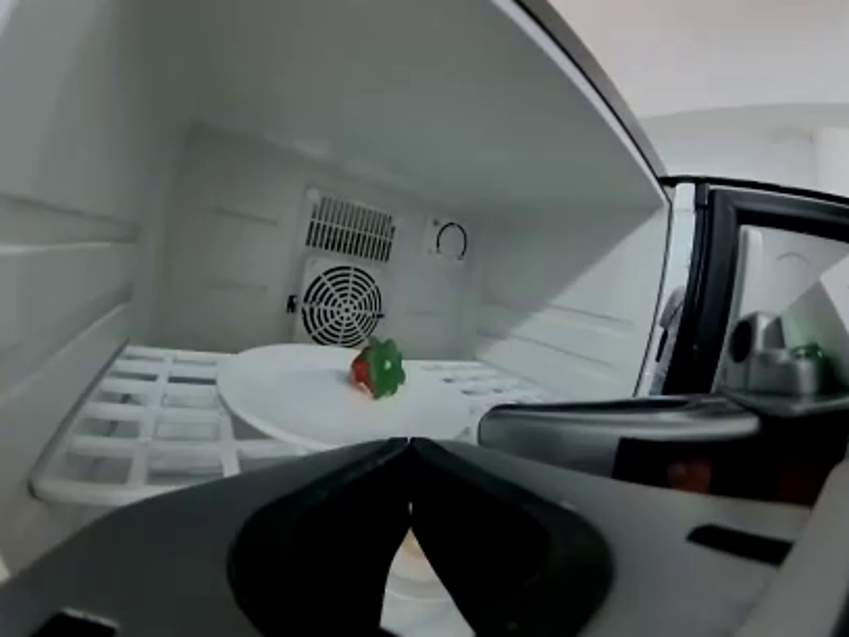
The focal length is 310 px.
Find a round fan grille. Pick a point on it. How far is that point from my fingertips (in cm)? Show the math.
Where the fingertips would meet: at (431, 435), depth ≈ 11.0 cm
Round fan grille: at (342, 298), depth ≈ 28.4 cm
Ahead = object depth - fingertip depth = 28.4 - 11.0 = 17.4 cm
Right of the fingertips ≈ -6.9 cm
Down from the fingertips ≈ -4.6 cm
Straight-line distance = √(ahead² + right² + down²) = √(17.4² + (-6.9)² + (-4.6)²) = 19.3 cm
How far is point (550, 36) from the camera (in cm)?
10.5
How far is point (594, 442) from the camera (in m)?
0.083
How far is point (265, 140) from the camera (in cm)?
23.2
